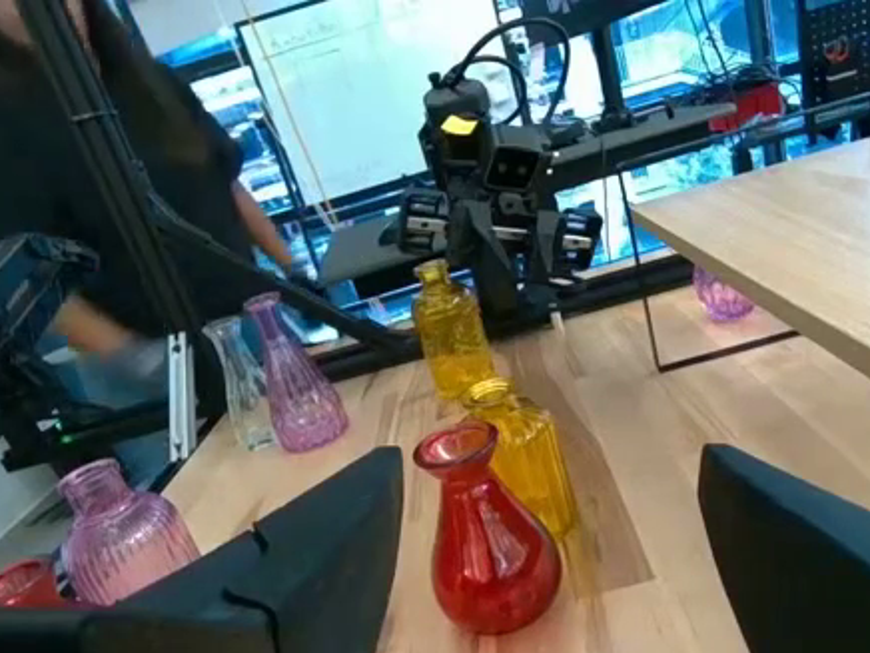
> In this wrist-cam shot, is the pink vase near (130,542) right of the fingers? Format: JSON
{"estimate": false}
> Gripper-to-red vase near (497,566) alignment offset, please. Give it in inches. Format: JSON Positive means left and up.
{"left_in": 0.4, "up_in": -5.8}
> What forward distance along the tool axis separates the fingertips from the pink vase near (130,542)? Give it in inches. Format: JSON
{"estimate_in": 7.4}
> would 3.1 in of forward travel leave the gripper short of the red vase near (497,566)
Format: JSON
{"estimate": true}
